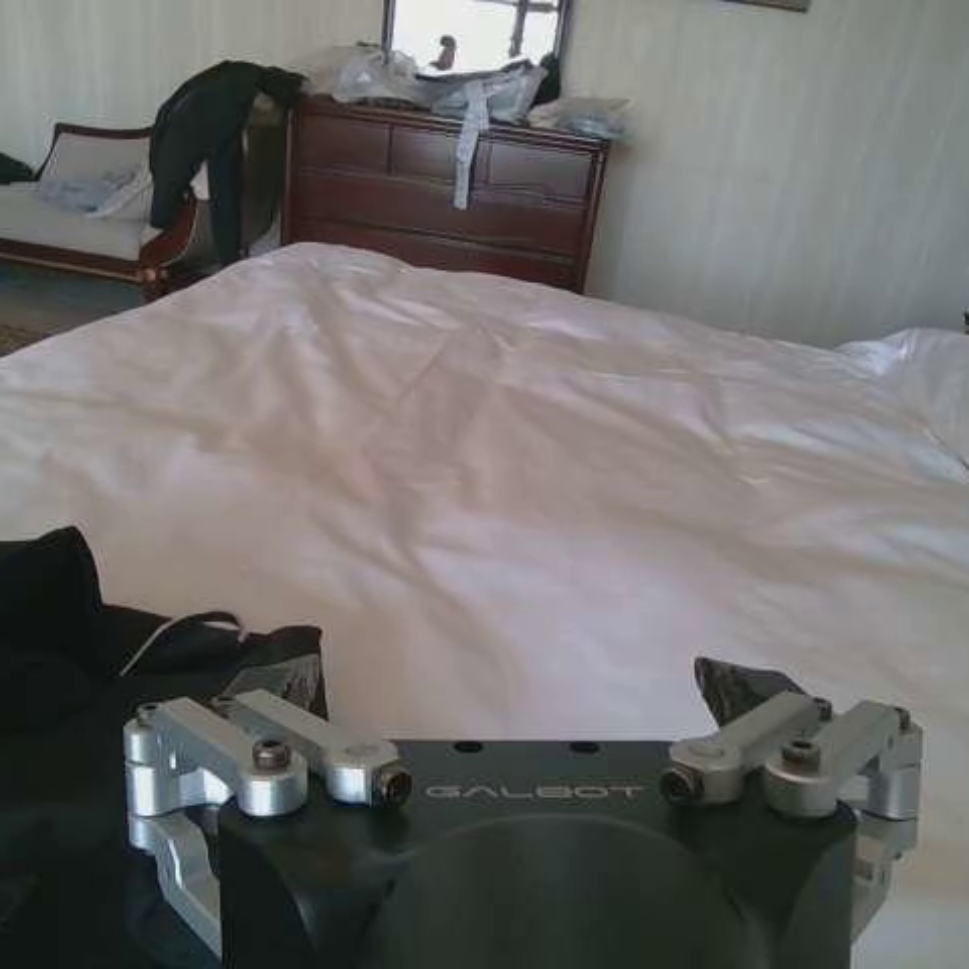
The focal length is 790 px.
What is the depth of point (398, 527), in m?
0.58
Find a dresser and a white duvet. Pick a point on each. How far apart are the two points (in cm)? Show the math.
Dresser: pixel (368, 170), depth ≈ 286.4 cm
White duvet: pixel (529, 495), depth ≈ 66.3 cm
Difference in the image plane ≈ 123.7 cm
Depth difference = 286.4 − 66.3 = 220.1 cm
Distance = √(difference in the image plane² + depth difference²) = √(123.7² + 220.1²) = 252.5 cm
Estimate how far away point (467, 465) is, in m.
0.71
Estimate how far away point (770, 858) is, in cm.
11.1
